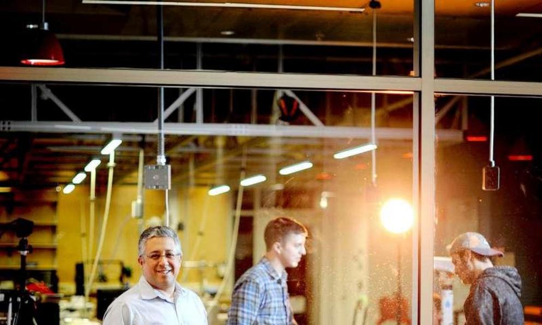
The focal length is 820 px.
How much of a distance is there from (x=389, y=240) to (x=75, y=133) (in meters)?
4.19

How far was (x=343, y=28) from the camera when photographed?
8.50m

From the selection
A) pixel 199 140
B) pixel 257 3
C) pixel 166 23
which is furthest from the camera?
pixel 199 140

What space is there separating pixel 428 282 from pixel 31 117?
23.0 ft

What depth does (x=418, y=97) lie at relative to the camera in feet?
12.1

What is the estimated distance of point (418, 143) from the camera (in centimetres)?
366

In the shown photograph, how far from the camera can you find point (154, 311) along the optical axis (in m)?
3.47

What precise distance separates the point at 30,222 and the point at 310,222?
19.2 feet

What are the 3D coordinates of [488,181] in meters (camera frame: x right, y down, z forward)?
(1.27, 0.11, 4.80)

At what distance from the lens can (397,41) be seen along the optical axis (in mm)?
9141

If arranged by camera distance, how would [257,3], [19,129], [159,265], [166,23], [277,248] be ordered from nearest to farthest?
[159,265] → [277,248] → [257,3] → [166,23] → [19,129]

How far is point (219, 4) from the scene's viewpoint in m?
6.15

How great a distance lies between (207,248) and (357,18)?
6.01m

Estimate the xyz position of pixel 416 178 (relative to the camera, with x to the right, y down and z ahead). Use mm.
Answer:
(649, 73, 3684)

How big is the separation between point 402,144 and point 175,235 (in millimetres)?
7746

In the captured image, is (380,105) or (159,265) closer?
(159,265)

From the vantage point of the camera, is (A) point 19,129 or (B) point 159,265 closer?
(B) point 159,265

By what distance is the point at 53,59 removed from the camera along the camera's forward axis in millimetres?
5766

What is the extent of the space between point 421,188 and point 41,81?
170 centimetres

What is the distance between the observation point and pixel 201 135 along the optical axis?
11.4 m

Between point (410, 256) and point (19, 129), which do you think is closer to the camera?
point (410, 256)

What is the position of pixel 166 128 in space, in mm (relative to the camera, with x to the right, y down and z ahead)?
(-1263, -418, 9984)

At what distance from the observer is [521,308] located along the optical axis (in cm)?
425
